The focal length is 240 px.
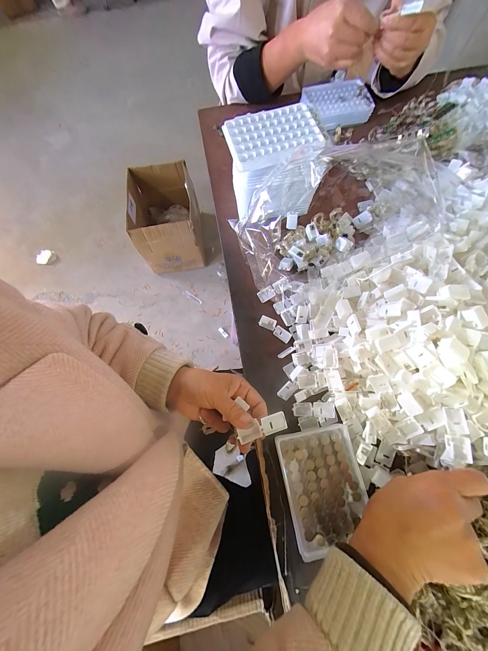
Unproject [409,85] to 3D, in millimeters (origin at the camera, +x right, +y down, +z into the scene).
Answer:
(354, -513, 505)

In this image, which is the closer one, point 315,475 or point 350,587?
point 350,587

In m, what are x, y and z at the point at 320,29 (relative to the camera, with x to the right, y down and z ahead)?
(0.125, -0.483, 0.386)

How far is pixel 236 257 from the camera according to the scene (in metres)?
0.427

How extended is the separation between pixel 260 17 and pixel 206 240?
79.4 cm

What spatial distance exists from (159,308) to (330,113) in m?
0.971

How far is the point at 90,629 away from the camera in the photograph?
135mm

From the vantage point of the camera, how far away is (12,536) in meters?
0.150

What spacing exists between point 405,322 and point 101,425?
0.346m

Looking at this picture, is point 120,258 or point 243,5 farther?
point 120,258

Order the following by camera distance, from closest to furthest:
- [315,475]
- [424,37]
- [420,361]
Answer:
[420,361], [315,475], [424,37]

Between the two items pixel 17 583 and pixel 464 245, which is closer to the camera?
pixel 17 583

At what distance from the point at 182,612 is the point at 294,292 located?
51.9 cm

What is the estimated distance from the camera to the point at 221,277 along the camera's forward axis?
3.934 ft

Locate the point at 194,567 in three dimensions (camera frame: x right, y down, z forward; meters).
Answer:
(-0.067, 0.328, 0.321)

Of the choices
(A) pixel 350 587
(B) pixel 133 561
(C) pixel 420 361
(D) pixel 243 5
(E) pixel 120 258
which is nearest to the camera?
(B) pixel 133 561

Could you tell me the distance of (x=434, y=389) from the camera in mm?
271

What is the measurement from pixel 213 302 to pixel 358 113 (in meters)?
0.859

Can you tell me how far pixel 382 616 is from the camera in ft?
0.602

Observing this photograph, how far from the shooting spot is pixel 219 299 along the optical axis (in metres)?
1.185

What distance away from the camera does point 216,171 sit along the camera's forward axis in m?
0.495

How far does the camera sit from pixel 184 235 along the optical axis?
0.997 metres

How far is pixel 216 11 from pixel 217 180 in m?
0.323
